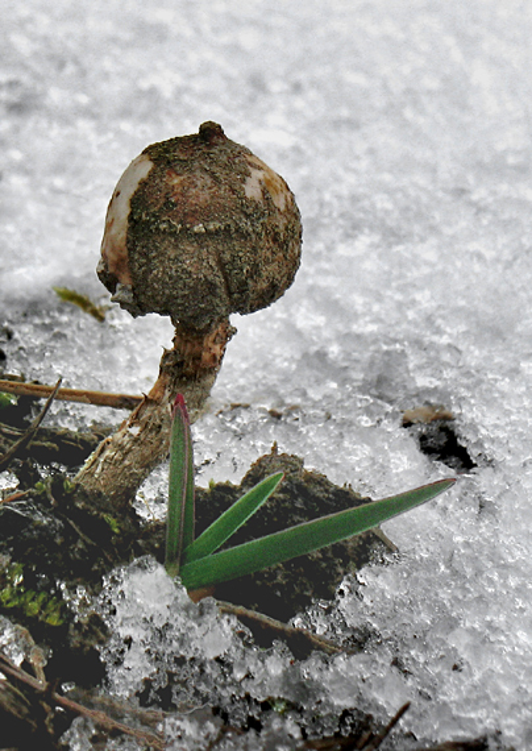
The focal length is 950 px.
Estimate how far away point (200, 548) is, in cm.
5.6
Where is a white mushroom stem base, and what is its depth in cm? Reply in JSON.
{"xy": [156, 417], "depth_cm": 6.0}
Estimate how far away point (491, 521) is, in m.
0.064
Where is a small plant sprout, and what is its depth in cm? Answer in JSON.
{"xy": [264, 548], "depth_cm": 5.4}
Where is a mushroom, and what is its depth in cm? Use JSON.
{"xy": [190, 276], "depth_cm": 5.1}
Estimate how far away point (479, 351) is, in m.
0.079
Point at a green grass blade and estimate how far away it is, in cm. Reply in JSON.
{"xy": [302, 538], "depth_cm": 5.3}
